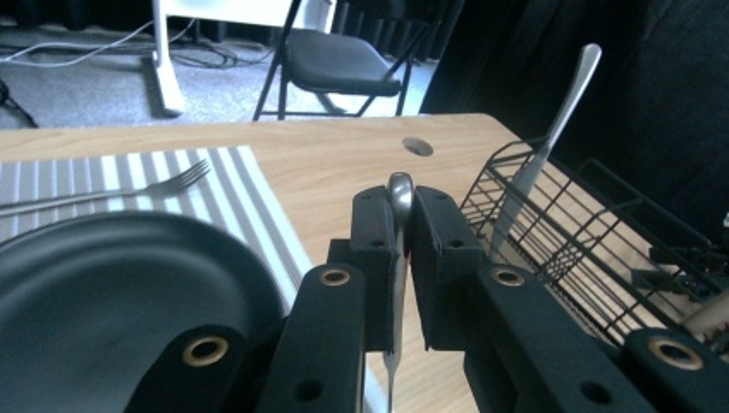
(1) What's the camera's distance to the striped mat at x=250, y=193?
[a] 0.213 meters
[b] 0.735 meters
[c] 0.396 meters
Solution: [c]
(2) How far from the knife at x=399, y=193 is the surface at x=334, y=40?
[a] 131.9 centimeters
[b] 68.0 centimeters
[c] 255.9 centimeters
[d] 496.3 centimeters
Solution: [a]
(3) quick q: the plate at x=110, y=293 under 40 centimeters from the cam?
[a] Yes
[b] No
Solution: [a]
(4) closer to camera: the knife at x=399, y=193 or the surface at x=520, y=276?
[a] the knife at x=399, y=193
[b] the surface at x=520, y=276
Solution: [b]
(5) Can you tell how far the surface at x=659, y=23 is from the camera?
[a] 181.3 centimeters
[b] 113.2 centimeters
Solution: [b]
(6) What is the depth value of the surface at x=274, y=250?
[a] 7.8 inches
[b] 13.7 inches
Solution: [b]
